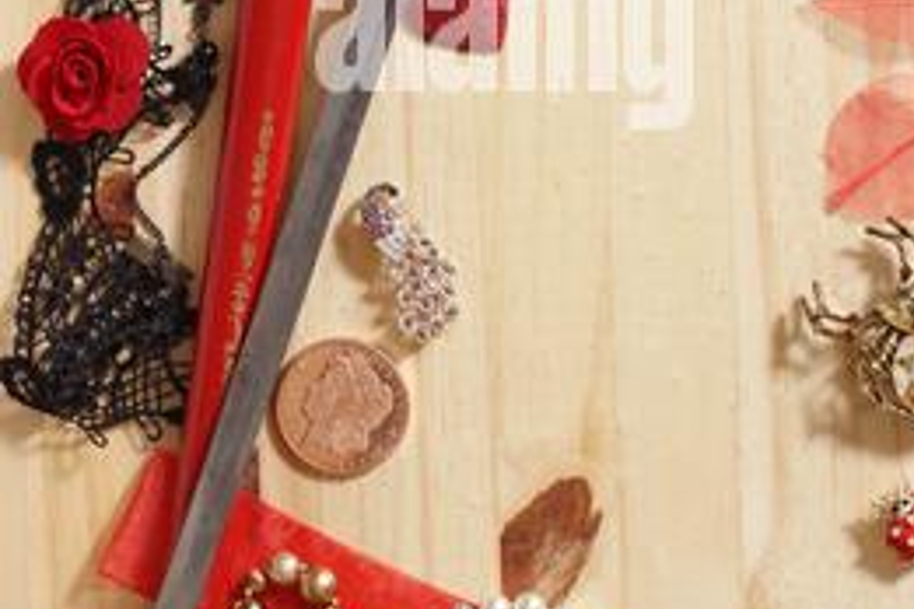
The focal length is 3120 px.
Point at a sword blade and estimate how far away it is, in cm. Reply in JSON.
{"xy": [281, 285], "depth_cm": 85.9}
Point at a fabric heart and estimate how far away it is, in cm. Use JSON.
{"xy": [464, 5], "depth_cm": 87.9}
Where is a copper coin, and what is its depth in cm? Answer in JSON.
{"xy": [341, 407], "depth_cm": 87.0}
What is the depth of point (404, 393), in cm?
87.1
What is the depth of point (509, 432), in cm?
87.4
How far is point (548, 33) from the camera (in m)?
0.883
